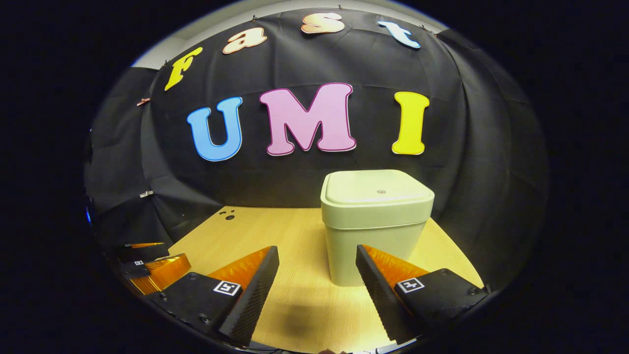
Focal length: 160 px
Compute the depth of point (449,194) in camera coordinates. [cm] About 61.8 centimeters.
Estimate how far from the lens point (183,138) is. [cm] About 58.0 centimeters.
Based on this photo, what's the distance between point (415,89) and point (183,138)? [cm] About 111.8 centimeters.
